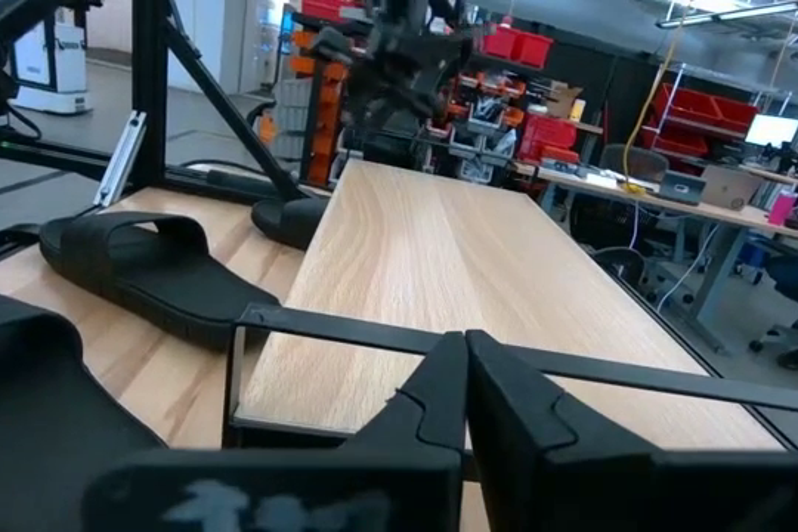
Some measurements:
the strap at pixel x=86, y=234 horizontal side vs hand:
Left.
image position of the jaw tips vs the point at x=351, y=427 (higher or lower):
Higher.
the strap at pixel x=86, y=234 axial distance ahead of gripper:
30 centimetres.
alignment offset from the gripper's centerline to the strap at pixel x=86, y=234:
Left by 30 centimetres, down by 6 centimetres.
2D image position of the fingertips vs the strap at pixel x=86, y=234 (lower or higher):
Lower.
